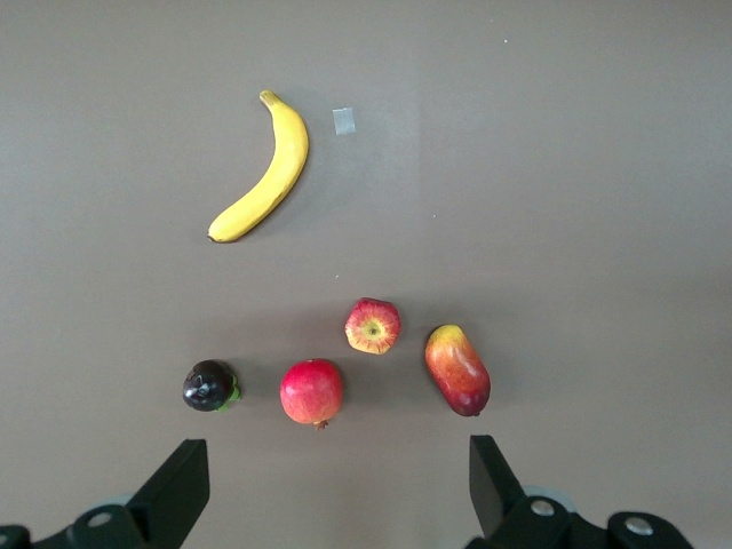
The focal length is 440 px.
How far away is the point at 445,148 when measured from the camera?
547 mm

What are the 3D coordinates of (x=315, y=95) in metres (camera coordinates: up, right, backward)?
(0.224, -0.066, -0.537)

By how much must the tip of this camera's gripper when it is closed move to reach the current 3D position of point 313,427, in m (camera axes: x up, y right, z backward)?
(-0.139, -0.065, -0.439)

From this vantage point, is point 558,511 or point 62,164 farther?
point 62,164

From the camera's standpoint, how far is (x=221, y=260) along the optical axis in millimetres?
567

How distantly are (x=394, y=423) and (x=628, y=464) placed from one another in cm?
33.5

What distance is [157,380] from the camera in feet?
1.940

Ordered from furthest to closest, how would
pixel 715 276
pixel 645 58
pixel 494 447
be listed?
1. pixel 715 276
2. pixel 645 58
3. pixel 494 447

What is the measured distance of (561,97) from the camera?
0.539 m

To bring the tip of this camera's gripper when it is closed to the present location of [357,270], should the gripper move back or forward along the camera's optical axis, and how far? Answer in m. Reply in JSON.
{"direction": "forward", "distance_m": 0.406}

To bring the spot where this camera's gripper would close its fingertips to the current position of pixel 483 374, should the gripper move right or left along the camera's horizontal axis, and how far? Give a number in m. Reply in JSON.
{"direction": "right", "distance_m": 0.149}

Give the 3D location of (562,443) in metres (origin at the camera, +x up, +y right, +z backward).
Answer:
(-0.226, 0.266, -0.608)

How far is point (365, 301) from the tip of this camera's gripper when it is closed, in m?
0.369

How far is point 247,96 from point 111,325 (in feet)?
1.129

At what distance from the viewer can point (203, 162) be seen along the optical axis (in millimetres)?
548

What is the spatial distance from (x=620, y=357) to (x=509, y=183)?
0.912ft

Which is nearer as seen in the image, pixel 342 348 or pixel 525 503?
pixel 525 503

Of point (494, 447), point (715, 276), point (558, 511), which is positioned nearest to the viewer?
point (558, 511)

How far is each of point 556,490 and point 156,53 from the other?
77.6cm

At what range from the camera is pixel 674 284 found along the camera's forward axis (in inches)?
22.53

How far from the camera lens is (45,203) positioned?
55.4 centimetres

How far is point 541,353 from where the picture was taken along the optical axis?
58.8 cm

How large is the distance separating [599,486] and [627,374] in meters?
0.168

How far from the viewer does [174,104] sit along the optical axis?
537mm

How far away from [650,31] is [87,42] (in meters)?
0.675

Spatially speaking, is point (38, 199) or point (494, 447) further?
point (38, 199)

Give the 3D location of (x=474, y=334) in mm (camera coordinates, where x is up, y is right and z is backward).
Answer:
(-72, 137, -583)
